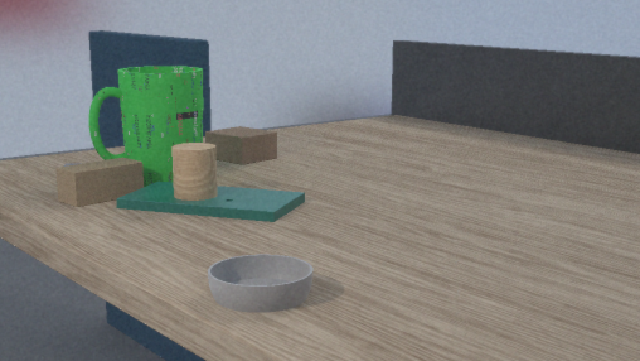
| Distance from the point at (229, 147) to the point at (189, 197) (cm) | 24.1 |
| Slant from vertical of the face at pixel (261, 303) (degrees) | 16 |
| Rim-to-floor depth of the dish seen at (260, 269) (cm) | 1.7 |
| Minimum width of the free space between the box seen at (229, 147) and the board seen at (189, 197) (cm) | 15.5 |
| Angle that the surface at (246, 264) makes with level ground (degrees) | 84 |
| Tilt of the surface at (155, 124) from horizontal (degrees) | 88 |
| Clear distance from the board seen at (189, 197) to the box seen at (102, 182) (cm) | 0.4 |
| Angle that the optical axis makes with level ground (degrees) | 12 |
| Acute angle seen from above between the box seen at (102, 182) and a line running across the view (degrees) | 46 |
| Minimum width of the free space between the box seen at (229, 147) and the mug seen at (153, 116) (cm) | 7.5 |
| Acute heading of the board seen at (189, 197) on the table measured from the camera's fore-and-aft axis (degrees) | 72 |
